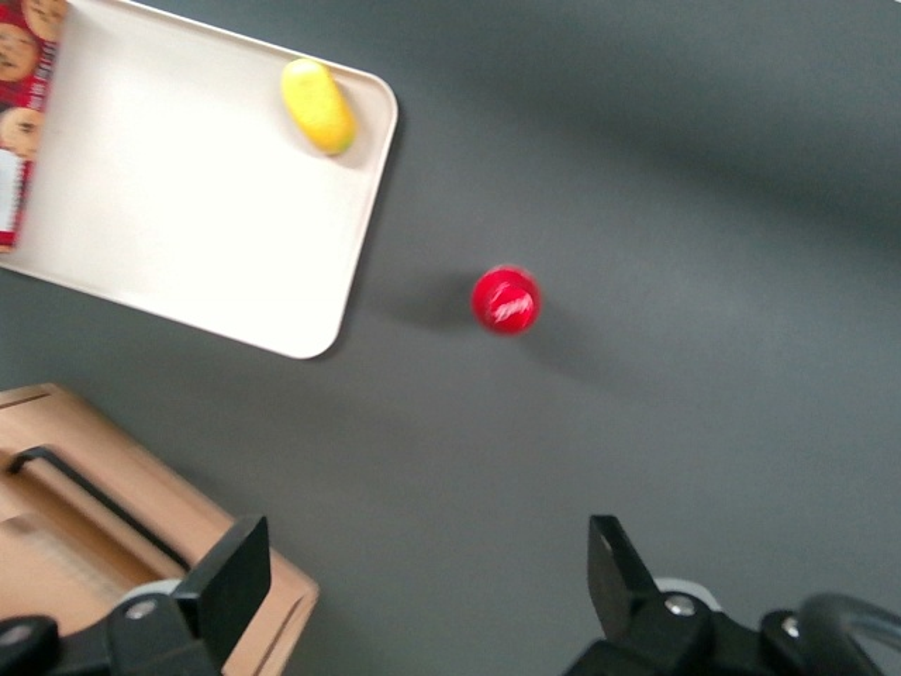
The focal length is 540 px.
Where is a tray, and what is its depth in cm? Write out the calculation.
Pixel: (183, 204)
Edge pixels: (44, 129), (366, 226)
Apparent size = sqrt((366 - 44)**2 + (226 - 129)**2) = 336 px
Actual size ~ 31.6 cm
Depth = focal length * actual size / apparent size = 540 * 31.6 / 336 = 50.8 cm
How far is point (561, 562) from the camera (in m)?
0.538
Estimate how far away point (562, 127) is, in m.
0.489
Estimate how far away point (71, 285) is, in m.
0.520
